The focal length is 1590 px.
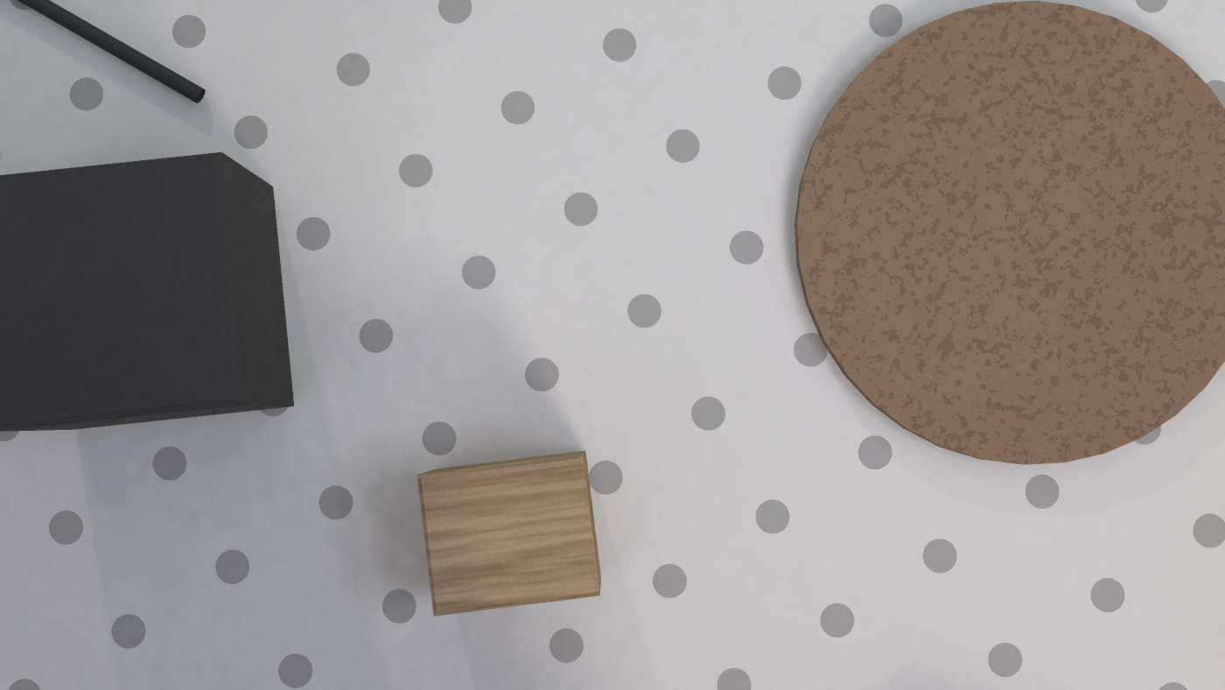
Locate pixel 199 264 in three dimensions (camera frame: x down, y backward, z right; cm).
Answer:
(-1.3, -25.8, -6.7)

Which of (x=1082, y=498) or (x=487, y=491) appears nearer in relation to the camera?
(x=487, y=491)

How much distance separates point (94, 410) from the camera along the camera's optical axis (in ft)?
0.84

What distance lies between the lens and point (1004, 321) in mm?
295

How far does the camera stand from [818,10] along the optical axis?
302 millimetres

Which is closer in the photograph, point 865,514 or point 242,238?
point 242,238

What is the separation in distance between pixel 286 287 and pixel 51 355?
0.174ft

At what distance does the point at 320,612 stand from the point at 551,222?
0.278 feet

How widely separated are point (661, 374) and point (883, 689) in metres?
0.07

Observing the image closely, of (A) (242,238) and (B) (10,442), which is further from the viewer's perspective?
(B) (10,442)

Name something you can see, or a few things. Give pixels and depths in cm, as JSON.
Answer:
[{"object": "coaster", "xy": [1020, 233], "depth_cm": 29.6}]

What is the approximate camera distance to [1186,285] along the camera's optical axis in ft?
0.97

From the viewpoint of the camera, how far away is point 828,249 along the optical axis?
0.30m

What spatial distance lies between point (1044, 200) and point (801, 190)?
1.78 inches

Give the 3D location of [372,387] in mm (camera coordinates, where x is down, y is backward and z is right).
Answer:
(8, -299, -45)

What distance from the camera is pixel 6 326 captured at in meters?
0.26

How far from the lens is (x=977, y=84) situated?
0.975ft

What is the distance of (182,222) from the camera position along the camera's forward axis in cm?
25.8
